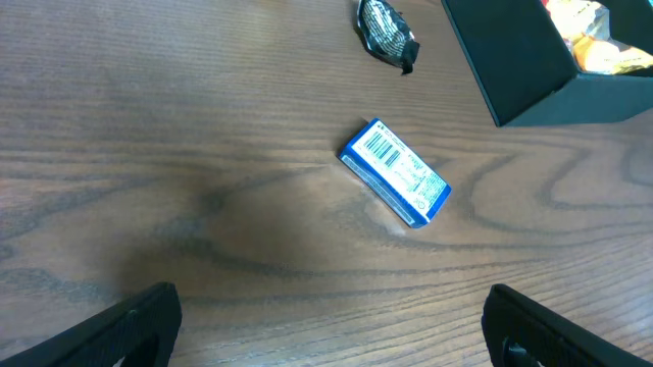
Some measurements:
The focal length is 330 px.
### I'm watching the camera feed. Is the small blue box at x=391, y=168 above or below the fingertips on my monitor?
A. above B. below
A

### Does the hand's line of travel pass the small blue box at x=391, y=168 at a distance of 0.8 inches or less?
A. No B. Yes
A

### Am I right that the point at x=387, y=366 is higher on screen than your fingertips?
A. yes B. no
B

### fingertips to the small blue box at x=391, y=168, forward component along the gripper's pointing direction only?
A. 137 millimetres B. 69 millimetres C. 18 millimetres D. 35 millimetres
A

